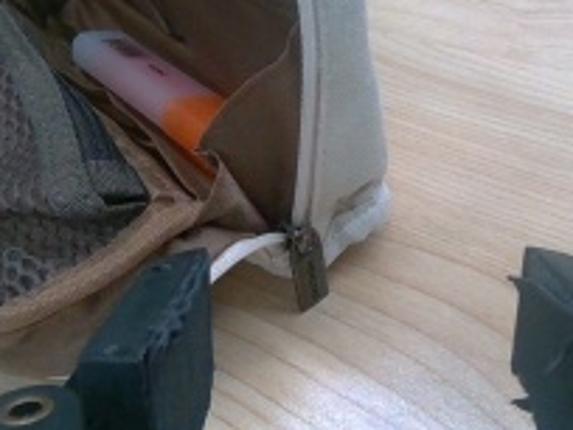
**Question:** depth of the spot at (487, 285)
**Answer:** Maybe 16.2cm.

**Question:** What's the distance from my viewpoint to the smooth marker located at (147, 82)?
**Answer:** Somewhere near 22.2cm.

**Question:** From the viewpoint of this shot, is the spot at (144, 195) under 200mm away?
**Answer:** yes

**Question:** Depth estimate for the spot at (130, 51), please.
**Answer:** The camera is 24.2cm from the spot at (130, 51).

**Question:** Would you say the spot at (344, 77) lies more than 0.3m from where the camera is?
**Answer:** no

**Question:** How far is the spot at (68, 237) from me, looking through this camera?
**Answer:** Around 13.2cm.

